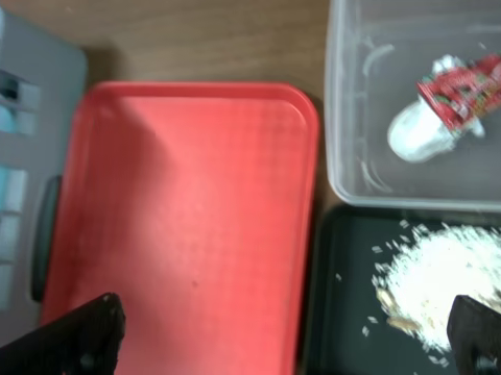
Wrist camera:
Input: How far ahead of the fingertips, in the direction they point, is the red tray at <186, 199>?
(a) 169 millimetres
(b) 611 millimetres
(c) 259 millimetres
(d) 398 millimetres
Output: c
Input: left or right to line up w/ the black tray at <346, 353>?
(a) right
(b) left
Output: a
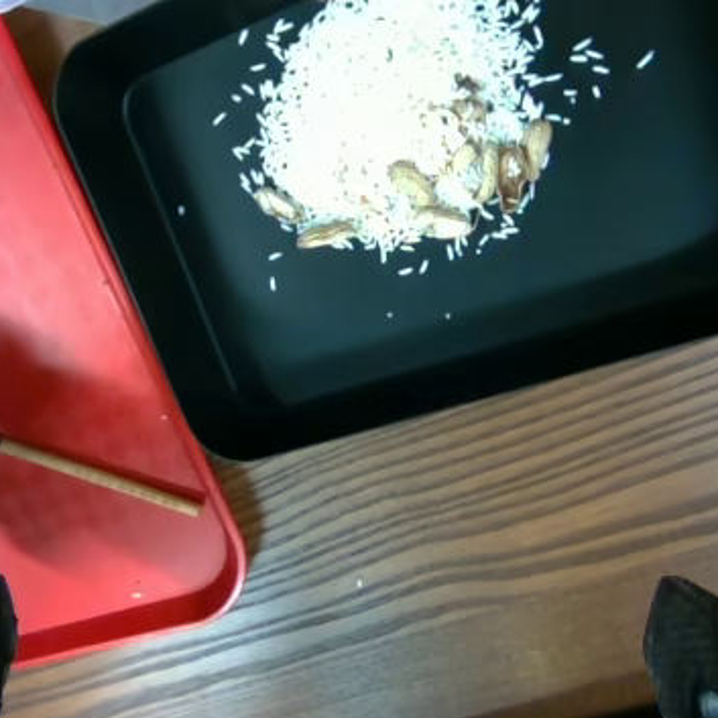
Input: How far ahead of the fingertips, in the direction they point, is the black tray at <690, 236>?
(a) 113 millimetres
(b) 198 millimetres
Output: b
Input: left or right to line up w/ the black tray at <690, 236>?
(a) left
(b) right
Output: b
